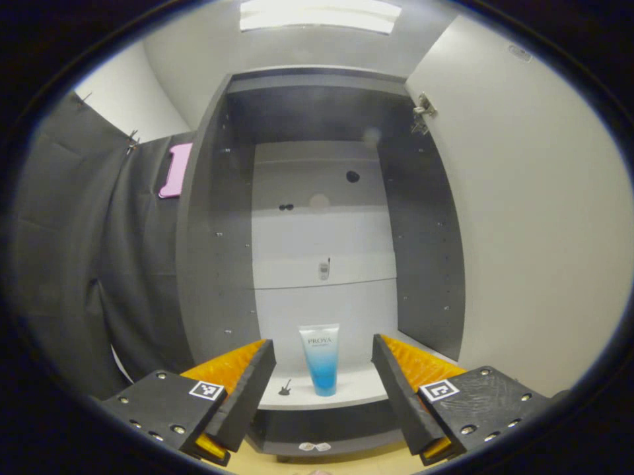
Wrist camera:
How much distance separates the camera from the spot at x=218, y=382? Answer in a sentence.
Relative to the camera, the spot at x=218, y=382 sits at a depth of 7.7 centimetres.
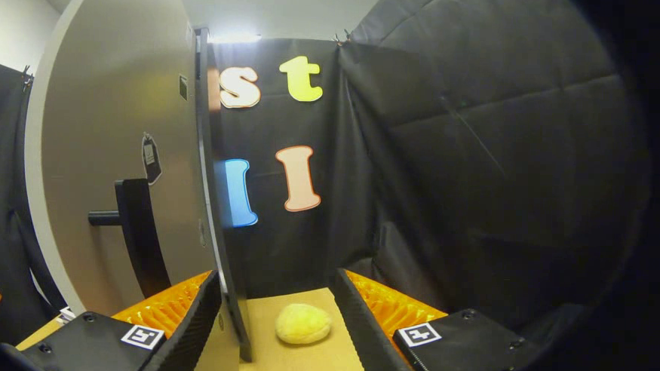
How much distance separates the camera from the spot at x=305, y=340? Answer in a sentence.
Relative to the camera, the spot at x=305, y=340 sits at a depth of 55.0 centimetres.
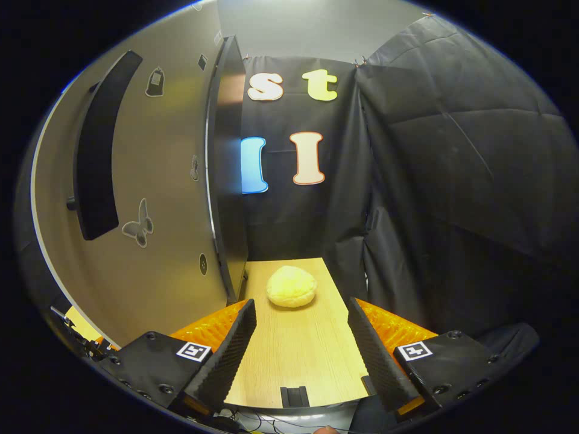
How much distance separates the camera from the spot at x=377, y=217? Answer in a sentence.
Relative to the camera, the spot at x=377, y=217 sits at a depth of 88.6 centimetres.
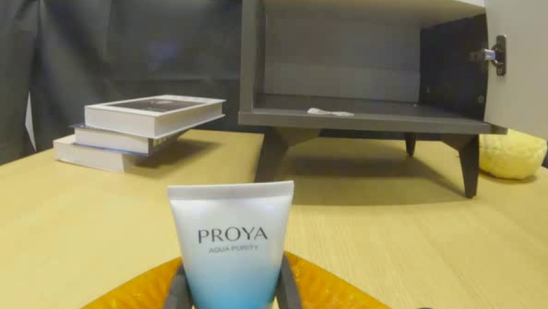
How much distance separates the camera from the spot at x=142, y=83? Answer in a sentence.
Relative to the camera, the spot at x=142, y=83 sits at a depth of 89.6 centimetres.
